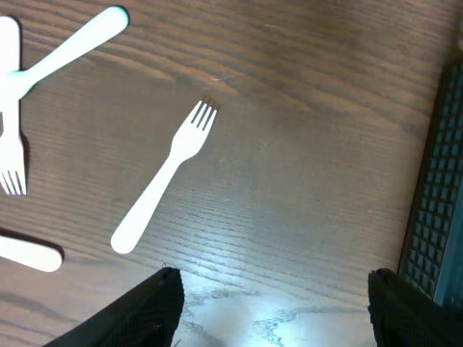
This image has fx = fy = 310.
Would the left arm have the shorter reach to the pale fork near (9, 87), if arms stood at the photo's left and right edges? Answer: Yes.
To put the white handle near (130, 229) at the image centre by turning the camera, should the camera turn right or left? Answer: Left.
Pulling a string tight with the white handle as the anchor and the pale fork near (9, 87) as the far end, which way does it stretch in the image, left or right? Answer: Left.
